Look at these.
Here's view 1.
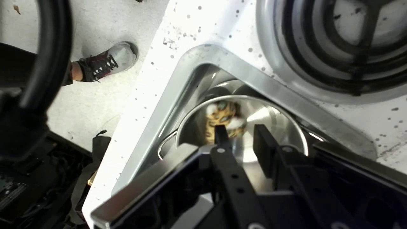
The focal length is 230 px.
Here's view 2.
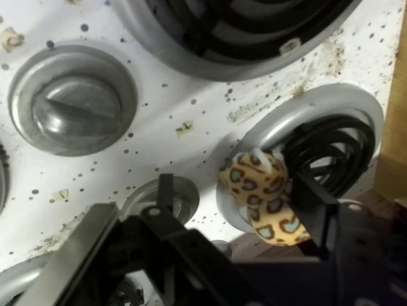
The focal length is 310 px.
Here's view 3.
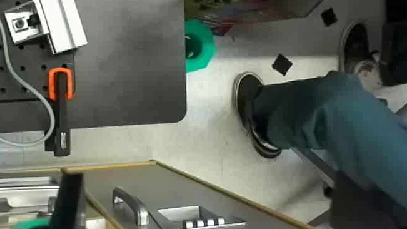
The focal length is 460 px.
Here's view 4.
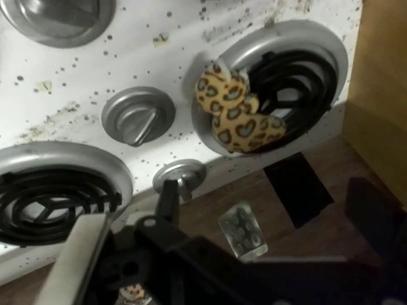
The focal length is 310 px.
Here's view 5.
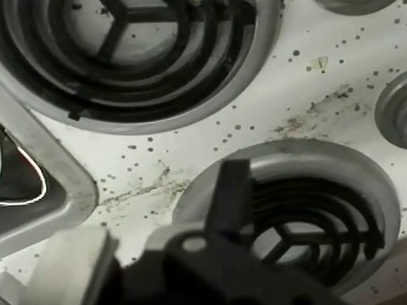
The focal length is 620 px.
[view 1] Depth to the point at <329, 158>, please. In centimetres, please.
The range from the camera to the point at <329, 158> is 11.7 cm.

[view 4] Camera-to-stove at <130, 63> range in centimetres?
The camera is separated from the stove at <130, 63> by 19.8 cm.

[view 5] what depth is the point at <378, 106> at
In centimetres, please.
The point at <378, 106> sits 31.1 cm from the camera.

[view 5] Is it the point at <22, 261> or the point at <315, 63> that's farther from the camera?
Comparing how far the point at <22, 261> and the point at <315, 63> are from the camera, the farther is the point at <22, 261>.

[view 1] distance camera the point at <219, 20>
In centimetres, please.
Relative to the camera, the point at <219, 20> sits at a depth of 17.5 cm.

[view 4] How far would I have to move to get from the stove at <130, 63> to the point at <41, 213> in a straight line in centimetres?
Measured in 3D, the distance from the stove at <130, 63> to the point at <41, 213> is 15.7 cm.

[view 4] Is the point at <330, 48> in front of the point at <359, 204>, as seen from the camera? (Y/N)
N

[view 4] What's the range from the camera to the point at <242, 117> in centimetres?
In camera coordinates, the point at <242, 117> has a depth of 19.1 cm.

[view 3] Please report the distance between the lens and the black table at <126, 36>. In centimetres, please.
The camera is separated from the black table at <126, 36> by 66.7 cm.

